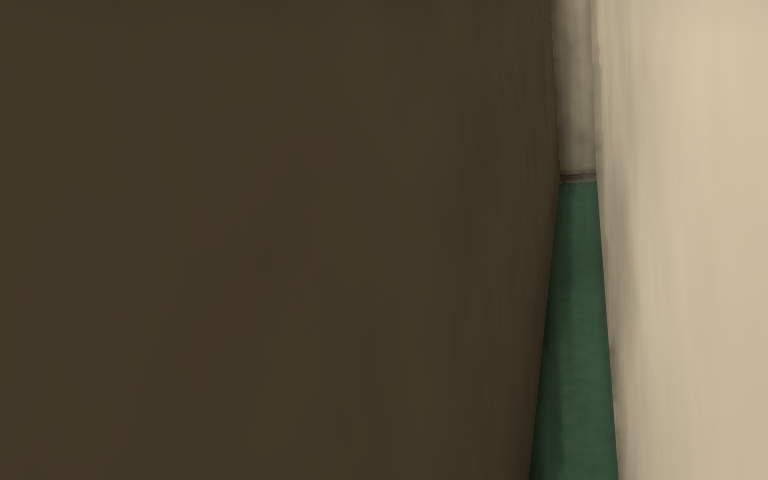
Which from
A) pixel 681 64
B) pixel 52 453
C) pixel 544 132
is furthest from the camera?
pixel 544 132

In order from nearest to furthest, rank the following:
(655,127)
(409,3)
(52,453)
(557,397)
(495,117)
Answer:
1. (52,453)
2. (655,127)
3. (409,3)
4. (495,117)
5. (557,397)

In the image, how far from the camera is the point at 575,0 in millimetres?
3630

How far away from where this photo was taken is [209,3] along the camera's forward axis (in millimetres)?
320

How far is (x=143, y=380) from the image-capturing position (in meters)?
0.263

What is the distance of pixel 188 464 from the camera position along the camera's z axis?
29.0 cm

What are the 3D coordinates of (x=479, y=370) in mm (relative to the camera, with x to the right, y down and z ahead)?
(161, 220, 1013)

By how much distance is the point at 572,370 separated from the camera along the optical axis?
205.1cm

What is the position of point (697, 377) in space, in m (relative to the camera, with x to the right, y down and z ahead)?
(0.140, 0.062, 0.269)

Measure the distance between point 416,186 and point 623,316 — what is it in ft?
1.536

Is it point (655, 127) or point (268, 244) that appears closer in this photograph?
point (268, 244)

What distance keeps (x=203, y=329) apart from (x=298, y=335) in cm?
10.5

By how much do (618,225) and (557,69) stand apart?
308.8 cm

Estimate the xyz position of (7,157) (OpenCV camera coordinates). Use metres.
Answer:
(-0.129, -0.028, 0.205)

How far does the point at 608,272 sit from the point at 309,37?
5.119 ft

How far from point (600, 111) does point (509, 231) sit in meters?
0.815

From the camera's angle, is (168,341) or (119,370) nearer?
(119,370)

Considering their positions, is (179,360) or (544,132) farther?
(544,132)

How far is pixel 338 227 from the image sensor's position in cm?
47.2

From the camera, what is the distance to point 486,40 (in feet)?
4.005

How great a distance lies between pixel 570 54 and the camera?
147.89 inches

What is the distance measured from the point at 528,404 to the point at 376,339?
1.284m

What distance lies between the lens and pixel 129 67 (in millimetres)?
262
